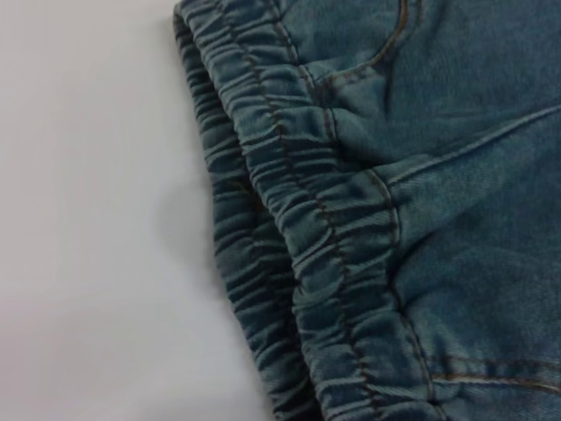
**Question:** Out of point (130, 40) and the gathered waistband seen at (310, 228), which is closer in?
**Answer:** the gathered waistband seen at (310, 228)

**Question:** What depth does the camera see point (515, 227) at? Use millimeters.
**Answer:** 256 mm

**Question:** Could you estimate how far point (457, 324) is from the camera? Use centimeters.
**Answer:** 23.7 cm

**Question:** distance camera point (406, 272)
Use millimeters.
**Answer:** 240 mm

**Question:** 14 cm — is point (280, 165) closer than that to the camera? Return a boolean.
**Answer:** false

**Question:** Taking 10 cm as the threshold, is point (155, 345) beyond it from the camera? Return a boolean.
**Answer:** true

